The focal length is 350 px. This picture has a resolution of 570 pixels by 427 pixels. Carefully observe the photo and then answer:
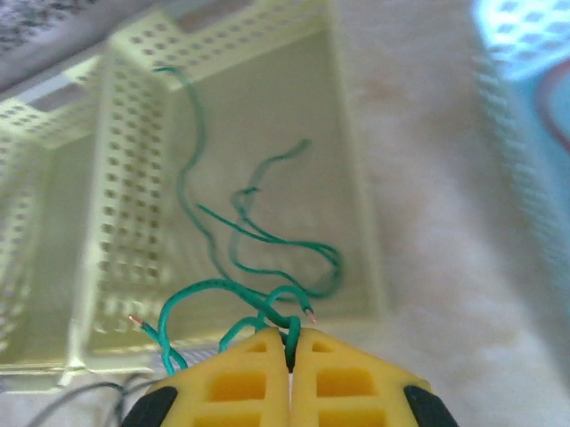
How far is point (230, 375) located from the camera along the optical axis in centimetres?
7.1

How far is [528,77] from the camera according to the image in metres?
0.241

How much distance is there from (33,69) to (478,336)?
2.258ft

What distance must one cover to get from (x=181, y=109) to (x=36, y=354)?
303 mm

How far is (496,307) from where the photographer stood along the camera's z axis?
0.708 feet

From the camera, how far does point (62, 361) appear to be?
1.146ft

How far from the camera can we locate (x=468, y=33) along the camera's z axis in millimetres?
271

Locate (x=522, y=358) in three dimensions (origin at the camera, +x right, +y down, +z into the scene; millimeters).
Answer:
(139, 83, 204)

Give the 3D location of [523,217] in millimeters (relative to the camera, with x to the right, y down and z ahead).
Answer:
(153, 0, 223)

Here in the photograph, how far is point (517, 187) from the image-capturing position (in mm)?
212

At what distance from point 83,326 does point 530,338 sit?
0.287 meters

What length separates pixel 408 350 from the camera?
9.04 inches

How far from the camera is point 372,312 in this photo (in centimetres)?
24.4

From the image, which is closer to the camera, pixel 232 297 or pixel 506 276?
pixel 506 276

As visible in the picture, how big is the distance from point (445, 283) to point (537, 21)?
0.550ft

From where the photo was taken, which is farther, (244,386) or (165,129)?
(165,129)

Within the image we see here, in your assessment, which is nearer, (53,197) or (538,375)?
(538,375)

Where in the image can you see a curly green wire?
[214,284]
